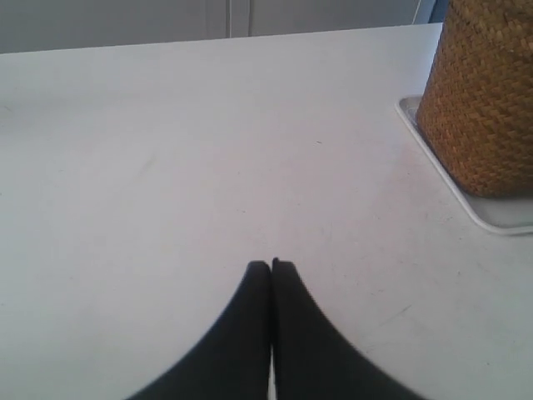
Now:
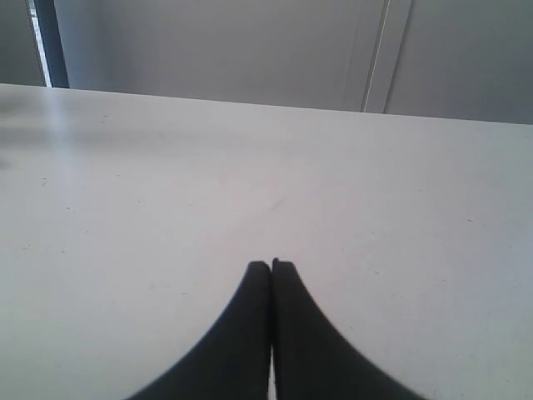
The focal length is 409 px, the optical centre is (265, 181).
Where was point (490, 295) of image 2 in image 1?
[334, 211]
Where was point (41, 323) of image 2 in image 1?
out of view
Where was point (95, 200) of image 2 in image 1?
out of view
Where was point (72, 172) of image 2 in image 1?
out of view
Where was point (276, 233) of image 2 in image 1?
[155, 197]
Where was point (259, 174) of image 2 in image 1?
[129, 135]
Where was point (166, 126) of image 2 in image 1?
[17, 93]
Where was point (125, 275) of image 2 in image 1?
[13, 277]
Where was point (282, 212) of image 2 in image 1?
[158, 174]
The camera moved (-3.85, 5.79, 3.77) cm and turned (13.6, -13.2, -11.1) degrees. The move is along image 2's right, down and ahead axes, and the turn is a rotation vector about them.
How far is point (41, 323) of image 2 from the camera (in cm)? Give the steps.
Same point in image 1: out of view, so can't triangulate
Estimated depth ~ 28.7 cm
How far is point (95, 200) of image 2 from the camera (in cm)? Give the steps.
Same point in image 1: out of view, so can't triangulate
Estimated depth ~ 42.9 cm
